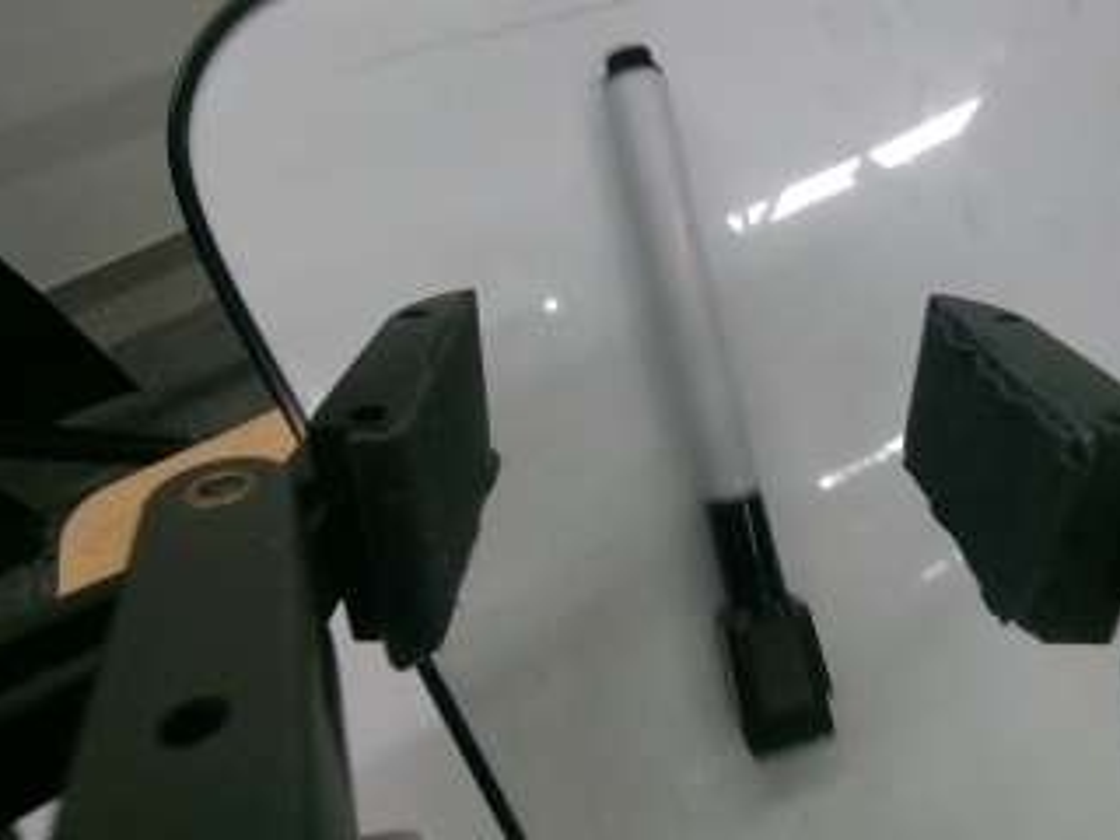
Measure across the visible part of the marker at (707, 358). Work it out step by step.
True size: about 12.7 cm
Edge pixels: (637, 47), (794, 744)
Size in pixels = sqrt((794 - 637)^2 + (744 - 47)^2) = 714 px
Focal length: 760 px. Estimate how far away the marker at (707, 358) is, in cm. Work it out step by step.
Distance = focal length * true size / size in pixels = 760 * 12.7 / 714 = 13.5 cm
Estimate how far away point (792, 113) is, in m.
0.137
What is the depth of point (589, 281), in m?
0.133
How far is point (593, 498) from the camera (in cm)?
13.3
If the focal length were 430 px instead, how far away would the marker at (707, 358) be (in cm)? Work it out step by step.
Distance = focal length * true size / size in pixels = 430 * 12.7 / 714 = 7.6 cm
